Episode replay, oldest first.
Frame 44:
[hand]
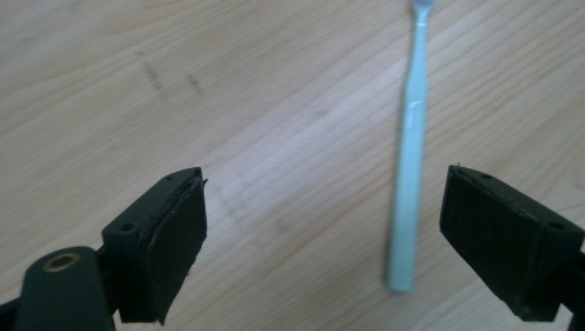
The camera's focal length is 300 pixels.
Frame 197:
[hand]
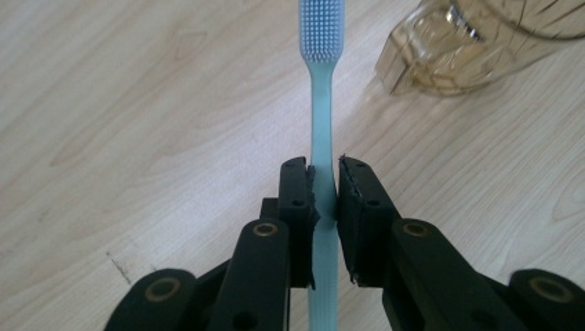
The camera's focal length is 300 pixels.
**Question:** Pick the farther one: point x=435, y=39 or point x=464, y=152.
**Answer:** point x=464, y=152

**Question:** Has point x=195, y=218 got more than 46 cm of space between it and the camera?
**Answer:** no

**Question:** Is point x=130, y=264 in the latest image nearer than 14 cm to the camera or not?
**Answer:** no

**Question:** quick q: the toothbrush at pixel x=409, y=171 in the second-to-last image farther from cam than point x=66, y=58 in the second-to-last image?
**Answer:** no

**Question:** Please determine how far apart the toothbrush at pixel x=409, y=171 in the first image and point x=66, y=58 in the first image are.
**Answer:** 22.5 cm

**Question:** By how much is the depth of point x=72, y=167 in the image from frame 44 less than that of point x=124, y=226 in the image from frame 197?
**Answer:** 4.1 cm

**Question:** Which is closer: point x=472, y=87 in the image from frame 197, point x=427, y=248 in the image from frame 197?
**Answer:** point x=427, y=248 in the image from frame 197

